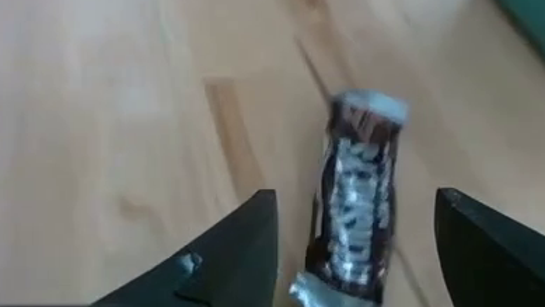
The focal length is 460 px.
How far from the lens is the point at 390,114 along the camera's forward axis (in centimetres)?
15.6

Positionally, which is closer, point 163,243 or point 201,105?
point 163,243

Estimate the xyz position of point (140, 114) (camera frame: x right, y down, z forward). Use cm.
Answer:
(-4.8, -1.5, 17.6)

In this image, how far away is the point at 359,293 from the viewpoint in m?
0.12

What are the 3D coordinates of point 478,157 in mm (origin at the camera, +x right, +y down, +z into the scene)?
(78, 2, 165)

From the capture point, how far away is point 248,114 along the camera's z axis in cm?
17.6

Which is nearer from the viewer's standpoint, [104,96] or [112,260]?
[112,260]

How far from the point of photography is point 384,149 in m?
0.15

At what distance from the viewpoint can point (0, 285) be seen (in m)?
0.14

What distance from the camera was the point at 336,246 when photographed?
0.13m

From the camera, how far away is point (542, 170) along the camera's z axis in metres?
0.16

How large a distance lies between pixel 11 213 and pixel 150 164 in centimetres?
4.4

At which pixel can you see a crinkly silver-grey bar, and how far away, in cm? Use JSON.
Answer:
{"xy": [356, 216], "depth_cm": 13.2}

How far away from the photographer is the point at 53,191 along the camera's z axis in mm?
158

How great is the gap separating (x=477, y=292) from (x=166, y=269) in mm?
58

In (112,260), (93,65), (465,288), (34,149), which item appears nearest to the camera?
(465,288)

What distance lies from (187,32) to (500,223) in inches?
6.12

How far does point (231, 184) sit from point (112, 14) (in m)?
0.10
